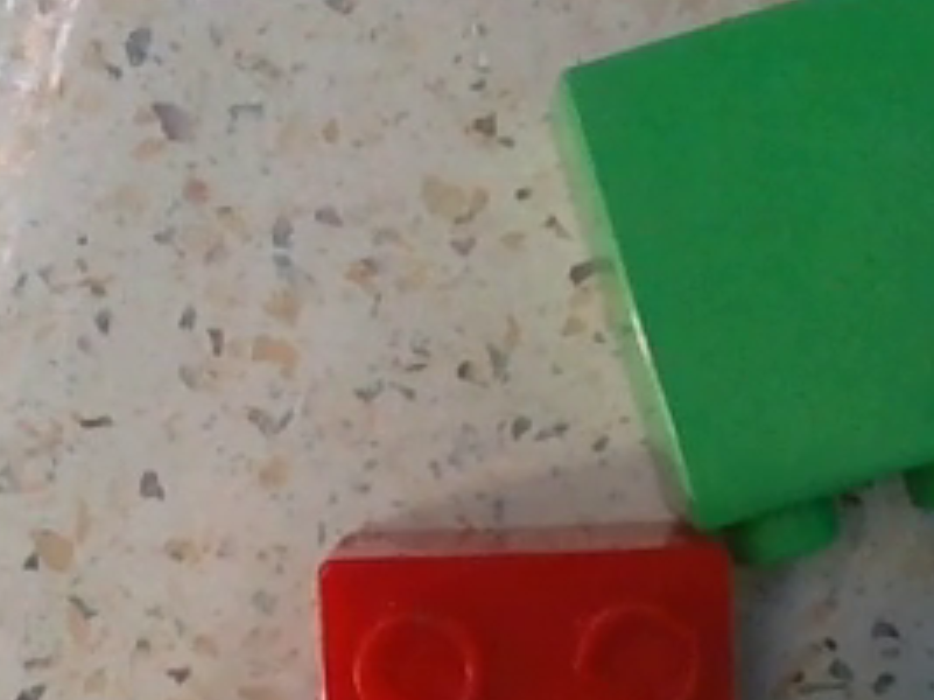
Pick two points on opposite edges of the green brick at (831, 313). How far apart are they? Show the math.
True size ≈ 3.8 cm
Edge pixels: (741, 18), (883, 480)
Apparent size = √((883 - 741)² + (480 - 18)²) = 483 px
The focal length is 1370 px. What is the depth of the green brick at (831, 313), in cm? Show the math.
Depth = focal length × true size / apparent size = 1370 × 3.8 / 483 = 10.8 cm
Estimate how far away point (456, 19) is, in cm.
12.4
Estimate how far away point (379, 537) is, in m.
0.12
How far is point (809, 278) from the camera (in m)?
0.11
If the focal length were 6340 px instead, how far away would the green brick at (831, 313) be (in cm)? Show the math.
Depth = focal length × true size / apparent size = 6340 × 3.8 / 483 = 49.9 cm
